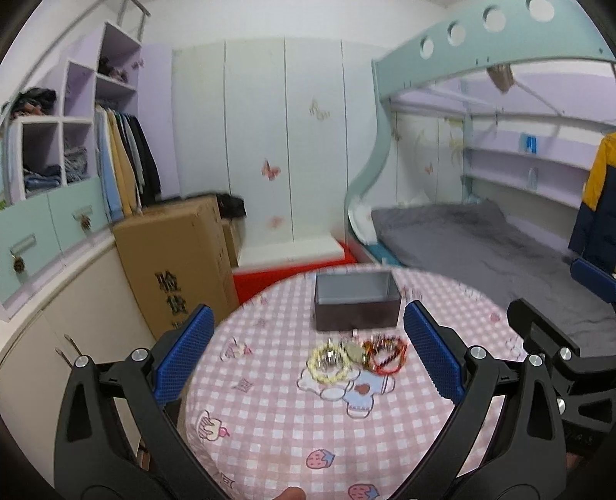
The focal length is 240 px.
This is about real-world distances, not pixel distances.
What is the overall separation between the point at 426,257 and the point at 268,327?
2.840 feet

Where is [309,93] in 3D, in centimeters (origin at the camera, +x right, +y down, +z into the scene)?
(-0.4, -92.4, 133.2)

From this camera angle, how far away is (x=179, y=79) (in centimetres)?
112.0

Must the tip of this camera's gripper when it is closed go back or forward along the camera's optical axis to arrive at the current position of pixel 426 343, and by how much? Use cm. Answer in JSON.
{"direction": "back", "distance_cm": 4.9}

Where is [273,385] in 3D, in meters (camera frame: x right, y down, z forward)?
(-0.051, 0.204, 0.279)

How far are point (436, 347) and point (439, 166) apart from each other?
6.418 ft

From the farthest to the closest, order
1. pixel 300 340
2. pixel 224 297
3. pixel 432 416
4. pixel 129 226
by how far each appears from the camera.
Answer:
1. pixel 224 297
2. pixel 129 226
3. pixel 300 340
4. pixel 432 416

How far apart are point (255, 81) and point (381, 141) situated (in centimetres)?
93.5

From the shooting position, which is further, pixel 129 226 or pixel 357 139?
pixel 357 139

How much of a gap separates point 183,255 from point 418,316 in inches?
35.72

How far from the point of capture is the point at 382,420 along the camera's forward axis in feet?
0.694

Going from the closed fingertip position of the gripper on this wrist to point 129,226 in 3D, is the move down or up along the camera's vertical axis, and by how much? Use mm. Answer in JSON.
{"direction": "up", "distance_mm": 78}

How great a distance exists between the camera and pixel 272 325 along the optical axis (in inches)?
15.87

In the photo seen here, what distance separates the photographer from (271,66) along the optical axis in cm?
122.2

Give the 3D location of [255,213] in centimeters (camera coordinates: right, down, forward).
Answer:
(-35.6, -15.7, 153.9)

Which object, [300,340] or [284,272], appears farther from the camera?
[284,272]

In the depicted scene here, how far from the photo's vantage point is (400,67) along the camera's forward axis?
102.2 cm

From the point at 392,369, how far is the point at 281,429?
0.174m

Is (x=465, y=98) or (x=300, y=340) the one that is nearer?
(x=300, y=340)

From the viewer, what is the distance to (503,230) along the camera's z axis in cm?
113.0

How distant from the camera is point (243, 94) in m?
1.259

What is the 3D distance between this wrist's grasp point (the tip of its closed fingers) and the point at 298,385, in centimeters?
22.4

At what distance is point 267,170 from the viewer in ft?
4.790

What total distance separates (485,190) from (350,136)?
4.038ft

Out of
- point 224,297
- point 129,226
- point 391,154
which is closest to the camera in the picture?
point 129,226

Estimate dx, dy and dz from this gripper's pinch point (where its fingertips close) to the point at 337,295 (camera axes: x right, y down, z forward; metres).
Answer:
(0.055, 0.078, 0.322)

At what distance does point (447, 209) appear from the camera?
1.391 m
